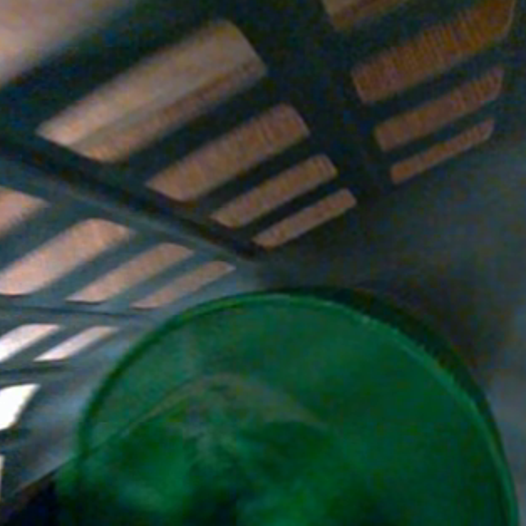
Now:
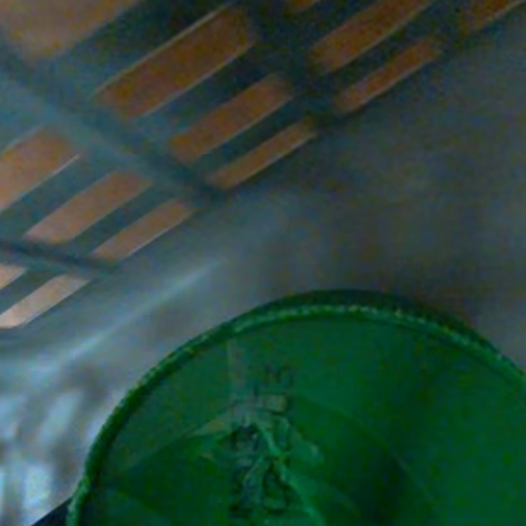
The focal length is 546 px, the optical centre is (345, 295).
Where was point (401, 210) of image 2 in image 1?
out of view
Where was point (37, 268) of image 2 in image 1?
[200, 252]
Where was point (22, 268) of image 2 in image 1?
[188, 251]
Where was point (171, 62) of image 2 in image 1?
[421, 47]
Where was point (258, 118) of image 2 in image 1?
[454, 112]
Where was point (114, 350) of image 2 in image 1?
hidden
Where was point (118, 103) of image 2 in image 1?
[356, 86]
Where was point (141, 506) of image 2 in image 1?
on the gripper
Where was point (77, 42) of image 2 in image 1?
[364, 18]
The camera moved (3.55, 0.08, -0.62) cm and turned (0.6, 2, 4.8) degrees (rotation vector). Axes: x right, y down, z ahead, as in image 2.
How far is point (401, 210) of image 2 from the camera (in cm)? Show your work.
In image 1: out of view, so can't triangulate
Depth ≈ 15.6 cm
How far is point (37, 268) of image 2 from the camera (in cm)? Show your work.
In image 1: (200, 252)
Lens distortion: small
Without the rotation = (200, 252) rotated by (-0.6, -2, -4.8) degrees = (177, 271)
Disparity in x = 177 − 37 = 140 px
Pixels from centre = 177 − 345 = -168 px
Depth = (focal length × move right − pixels from centre × move ahead) / disparity = (546 × 3.55 − (-168) × (-0.62)) / 140 = (1938.3 − 104.16) / 140 = 1834.14 / 140 = 13.1 cm
